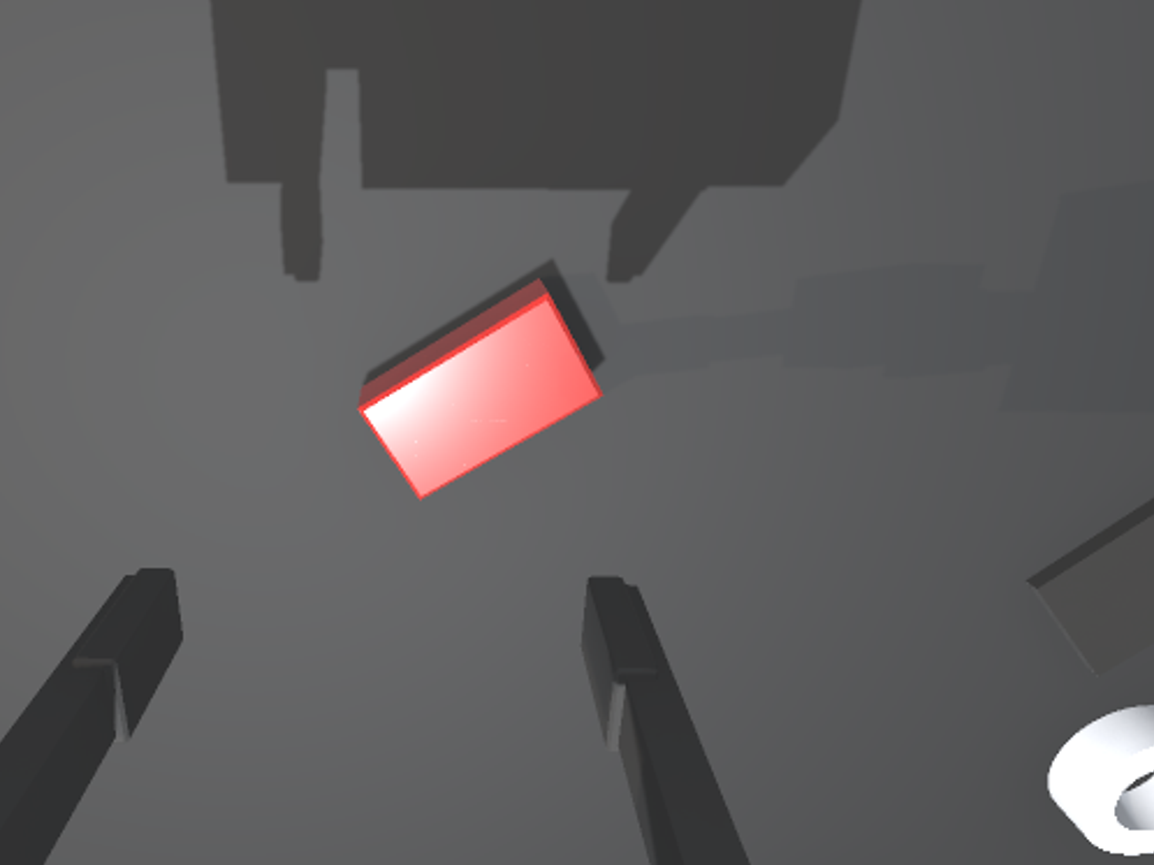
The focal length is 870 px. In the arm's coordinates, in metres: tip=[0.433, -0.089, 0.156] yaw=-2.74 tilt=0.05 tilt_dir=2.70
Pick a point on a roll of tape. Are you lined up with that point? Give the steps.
Roll of tape: at (1115, 764)
Where the gripper would land: (397, 394)
Offset right in the picture ≈ 0.251 m
Offset up in the picture ≈ -0.134 m
Picture right, in the arm's axes = (cos(yaw), sin(yaw)) = (cos(-2.74), sin(-2.74)) = (-0.920, -0.391)
Picture up, in the arm's axes = (-sin(yaw), cos(yaw)) = (0.391, -0.920)
Move = offset right × picture right + offset up × picture up = 0.251 × (-0.920, -0.391) + (-0.134) × (0.391, -0.920) = (-0.283, 0.025) m
New position = tip + move = (0.433, -0.089) + (-0.283, 0.025) = (0.150, -0.064) m
Distance to move = √((-0.283)² + 0.025²) = 0.284 m
Lined up (within 0.02 m)? 0.284 ≥ 0.02, so no
